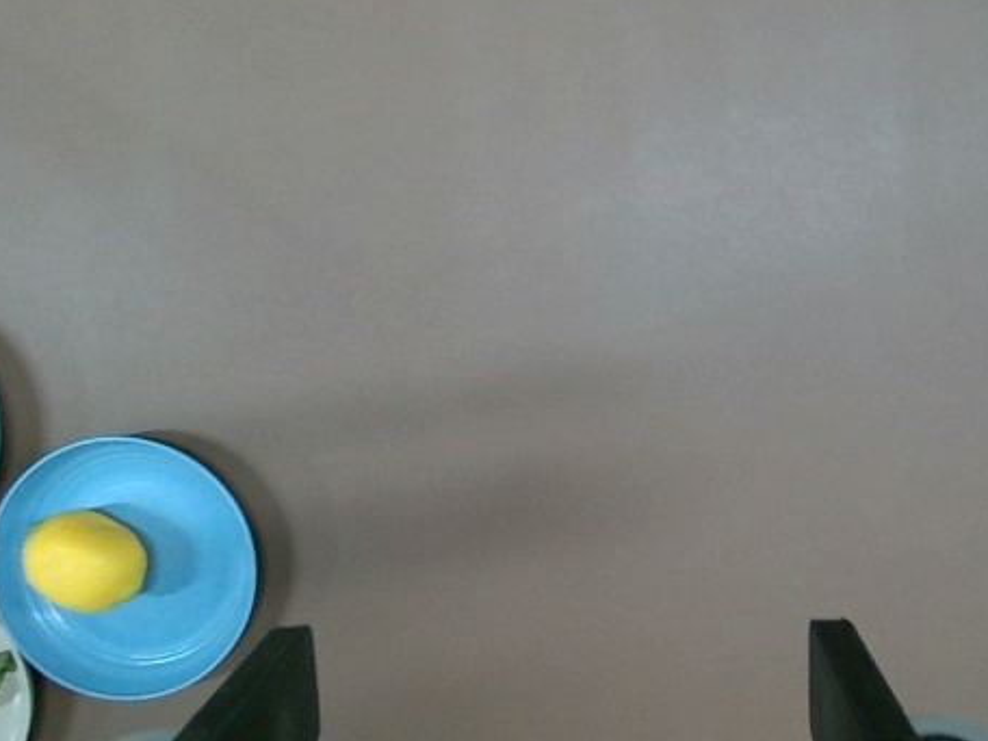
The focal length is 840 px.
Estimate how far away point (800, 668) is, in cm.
63.9
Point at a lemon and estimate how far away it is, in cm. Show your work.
Position in the image: (83, 562)
Edge pixels: (84, 510), (84, 612)
Apparent span = 612 - 510 = 102 px
Actual span: about 7.1 cm
Depth = focal length * actual span / apparent span = 840 * 7.1 / 102 = 58.5 cm
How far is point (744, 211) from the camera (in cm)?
61.7
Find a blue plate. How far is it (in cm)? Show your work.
Position in the image: (135, 651)
Edge pixels: (122, 438), (122, 698)
Apparent span = 698 - 438 = 260 px
Actual span: about 19.6 cm
Depth = focal length * actual span / apparent span = 840 * 19.6 / 260 = 63.3 cm
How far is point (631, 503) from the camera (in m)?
0.633
